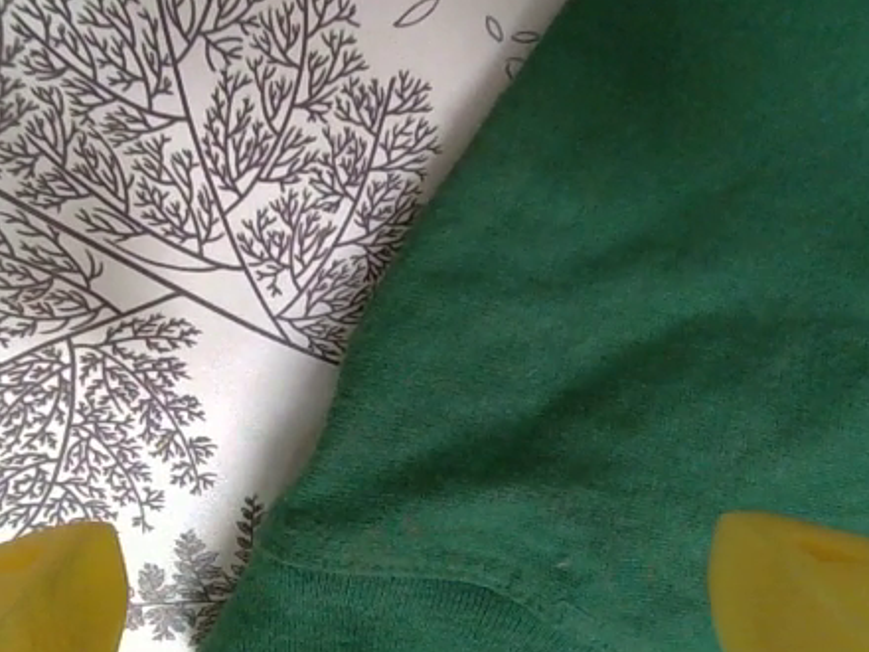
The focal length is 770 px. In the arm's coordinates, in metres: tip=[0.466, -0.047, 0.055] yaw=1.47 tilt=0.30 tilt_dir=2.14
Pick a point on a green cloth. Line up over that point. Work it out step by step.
Green cloth: pixel (713, 279)
Where the gripper would land: (376, 457)
Offset right in the picture: about 0.054 m
Offset up in the picture: about 0.025 m
Picture right, in the arm's axes = (cos(yaw), sin(yaw)) = (cos(1.47), sin(1.47)) = (0.101, 0.995)
Picture up, in the arm's axes = (-sin(yaw), cos(yaw)) = (-0.995, 0.101)
Move = offset right * picture right + offset up * picture up = 0.054 * (0.101, 0.995) + 0.025 * (-0.995, 0.101) = (-0.019, 0.056) m
Target = tip + move = (0.466, -0.047) + (-0.019, 0.056) = (0.447, 0.009) m
Length of the move = sqrt((-0.019)^2 + 0.056^2) = 0.059 m
Lined up before the move (within 0.02 m)? 0.059 >= 0.02, so no
